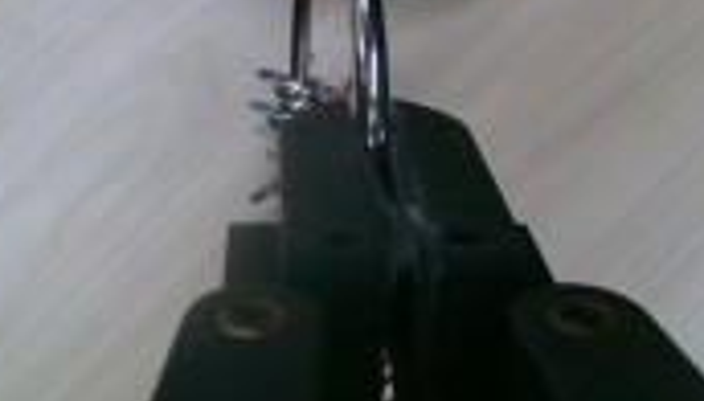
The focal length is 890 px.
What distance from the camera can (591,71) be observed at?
323 mm

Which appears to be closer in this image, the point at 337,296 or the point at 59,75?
the point at 337,296

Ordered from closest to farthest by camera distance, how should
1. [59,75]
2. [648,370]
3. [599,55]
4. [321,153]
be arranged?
[648,370] → [321,153] → [59,75] → [599,55]

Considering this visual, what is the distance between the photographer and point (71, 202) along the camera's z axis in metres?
0.307

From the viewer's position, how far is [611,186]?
1.075ft

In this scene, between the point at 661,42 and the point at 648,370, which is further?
the point at 661,42

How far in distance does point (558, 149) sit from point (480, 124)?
29 millimetres

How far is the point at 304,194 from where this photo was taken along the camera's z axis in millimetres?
91

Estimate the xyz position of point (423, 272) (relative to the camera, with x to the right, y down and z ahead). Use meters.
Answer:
(0.006, 0.006, 0.084)

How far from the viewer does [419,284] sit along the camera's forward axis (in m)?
0.085

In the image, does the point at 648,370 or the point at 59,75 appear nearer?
the point at 648,370

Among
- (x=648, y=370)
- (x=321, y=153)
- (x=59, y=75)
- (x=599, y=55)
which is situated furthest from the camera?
(x=599, y=55)

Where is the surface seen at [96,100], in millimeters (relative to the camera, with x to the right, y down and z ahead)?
(-90, -35, 304)

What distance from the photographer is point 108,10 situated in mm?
302

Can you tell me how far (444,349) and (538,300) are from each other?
10 mm

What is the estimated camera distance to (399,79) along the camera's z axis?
0.316m

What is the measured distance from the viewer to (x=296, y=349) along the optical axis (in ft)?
0.229

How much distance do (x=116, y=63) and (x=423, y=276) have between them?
244mm

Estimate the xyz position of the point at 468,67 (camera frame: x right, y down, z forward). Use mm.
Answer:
(41, -48, 318)

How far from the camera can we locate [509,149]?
32.2 centimetres

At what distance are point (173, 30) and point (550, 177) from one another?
0.472 feet
